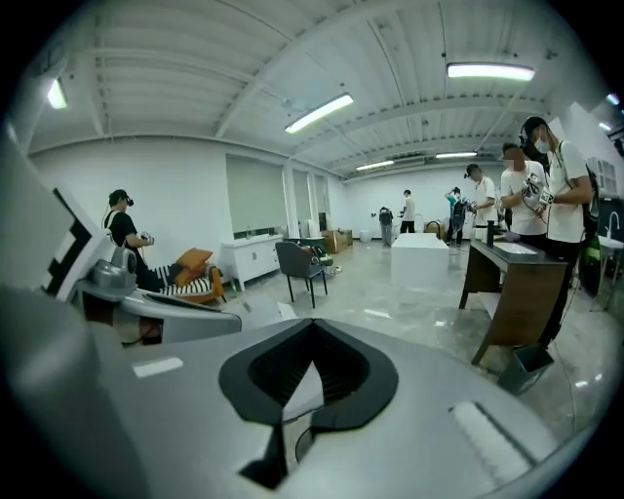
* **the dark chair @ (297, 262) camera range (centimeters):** 149
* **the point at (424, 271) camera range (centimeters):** 161
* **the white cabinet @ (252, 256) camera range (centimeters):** 236
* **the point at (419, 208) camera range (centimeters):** 420
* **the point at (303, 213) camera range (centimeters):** 432
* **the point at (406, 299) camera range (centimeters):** 151
